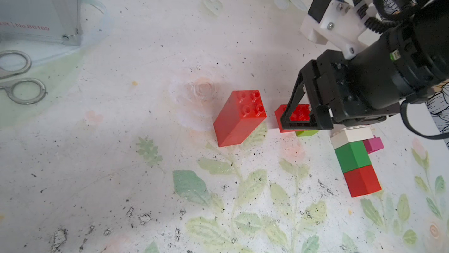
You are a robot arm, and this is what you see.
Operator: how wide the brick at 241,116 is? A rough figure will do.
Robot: The brick at 241,116 is roughly 4 centimetres across.
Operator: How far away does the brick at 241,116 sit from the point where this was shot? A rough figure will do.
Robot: Seen from the camera, the brick at 241,116 lies at a depth of 22 centimetres.
